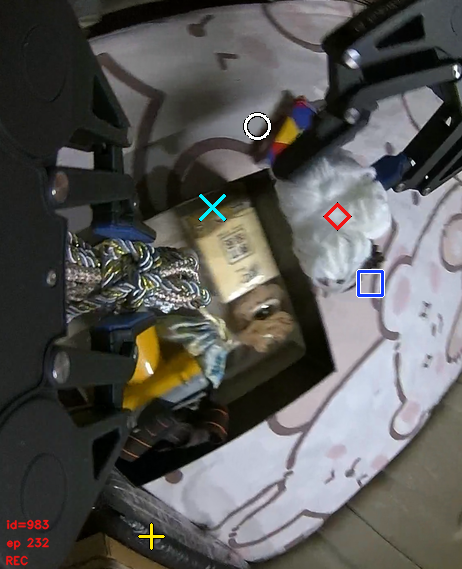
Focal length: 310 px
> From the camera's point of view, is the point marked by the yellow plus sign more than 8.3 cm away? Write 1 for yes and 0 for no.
1
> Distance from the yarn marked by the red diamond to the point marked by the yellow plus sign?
30.2 cm
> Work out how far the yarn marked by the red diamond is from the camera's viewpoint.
13.8 cm
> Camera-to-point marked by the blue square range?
34.3 cm
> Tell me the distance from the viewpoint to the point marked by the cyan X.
23.3 cm
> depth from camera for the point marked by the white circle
26.3 cm
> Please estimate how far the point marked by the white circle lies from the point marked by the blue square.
22.1 cm
